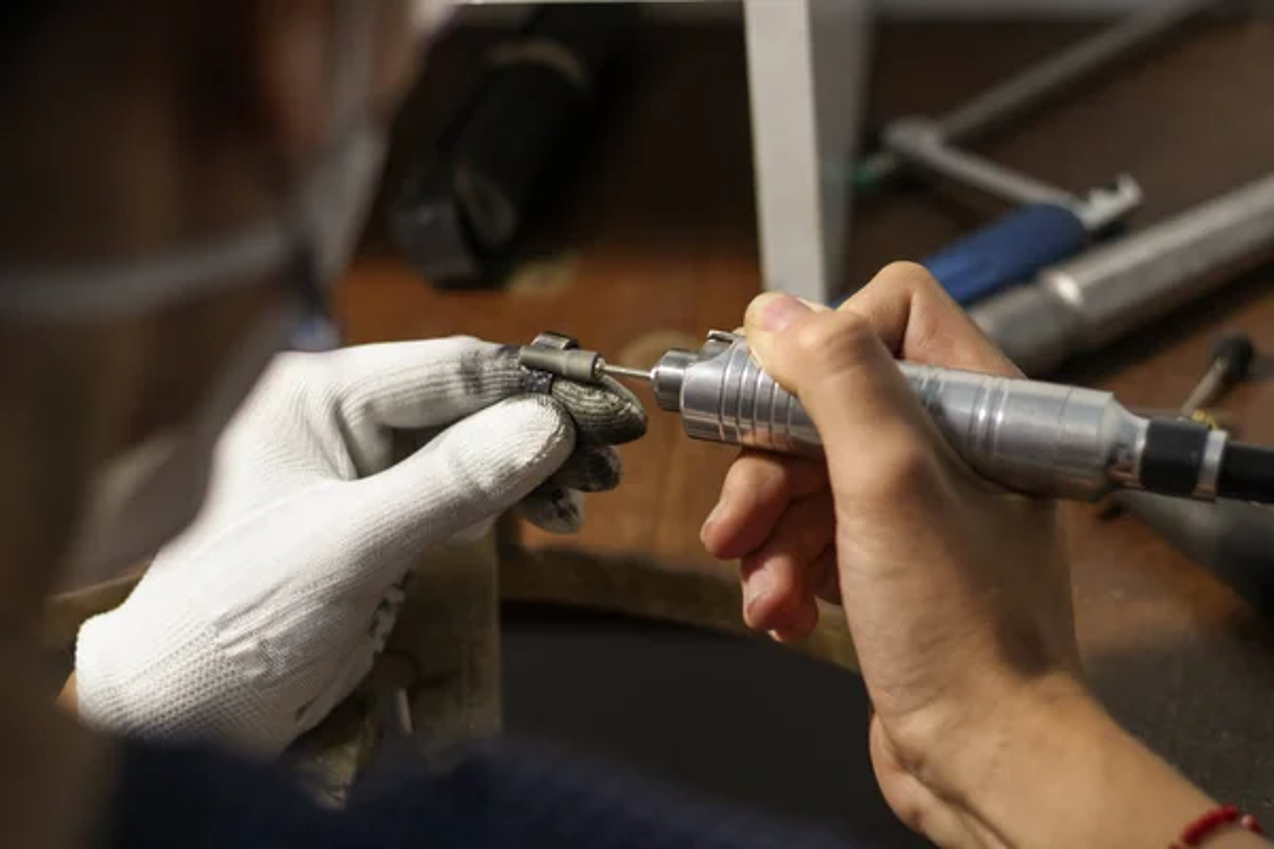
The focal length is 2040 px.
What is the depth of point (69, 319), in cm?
36.2
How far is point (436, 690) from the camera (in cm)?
57.6
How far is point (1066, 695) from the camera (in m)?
0.460
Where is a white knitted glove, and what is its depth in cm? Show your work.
Location: (336, 529)
Edges: (90, 720), (616, 385)
Apparent size = √((616 - 90)² + (720 - 385)²) = 624 px
True size ≈ 16.0 cm
Depth = focal length × true size / apparent size = 2040 × 16.0 / 624 = 52.3 cm
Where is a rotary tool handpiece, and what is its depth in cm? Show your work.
Location: (977, 429)
Edges: (650, 378), (1270, 472)
Apparent size = √((1270 - 650)² + (472 - 378)²) = 627 px
True size ≈ 14.1 cm
Depth = focal length × true size / apparent size = 2040 × 14.1 / 627 = 45.9 cm
